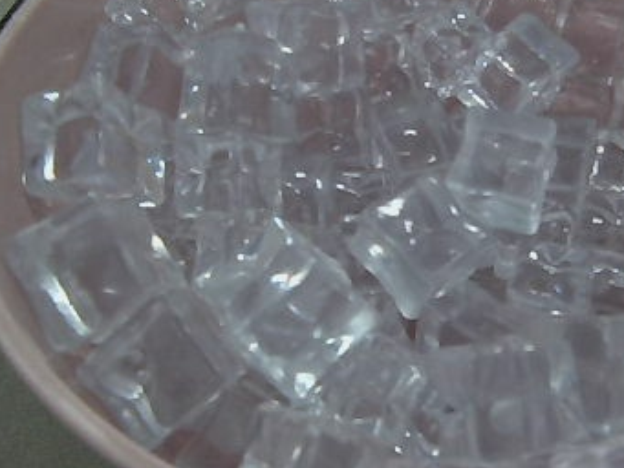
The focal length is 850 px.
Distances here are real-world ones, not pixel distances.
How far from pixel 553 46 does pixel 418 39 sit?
0.115 feet

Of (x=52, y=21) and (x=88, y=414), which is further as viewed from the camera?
(x=52, y=21)

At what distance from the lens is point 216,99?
8.09 inches

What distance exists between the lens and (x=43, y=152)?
0.17 meters

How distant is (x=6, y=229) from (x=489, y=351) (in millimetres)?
90

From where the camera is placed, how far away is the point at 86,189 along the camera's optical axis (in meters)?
0.18

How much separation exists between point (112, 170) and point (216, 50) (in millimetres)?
45

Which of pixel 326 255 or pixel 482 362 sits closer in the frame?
pixel 482 362

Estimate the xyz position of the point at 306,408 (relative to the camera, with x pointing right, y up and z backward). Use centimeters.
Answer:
(-0.1, -3.1, -15.4)

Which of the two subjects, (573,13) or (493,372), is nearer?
(493,372)

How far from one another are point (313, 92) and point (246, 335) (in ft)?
0.25

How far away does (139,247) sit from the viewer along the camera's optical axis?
0.16 m

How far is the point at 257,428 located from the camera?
5.98 inches

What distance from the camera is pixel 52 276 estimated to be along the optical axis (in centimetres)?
14.9

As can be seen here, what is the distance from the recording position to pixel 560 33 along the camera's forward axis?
22.3 centimetres

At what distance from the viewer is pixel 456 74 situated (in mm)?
213

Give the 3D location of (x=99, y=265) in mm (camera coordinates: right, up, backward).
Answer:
(-37, -6, -154)

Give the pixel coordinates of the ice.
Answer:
(447, 225)
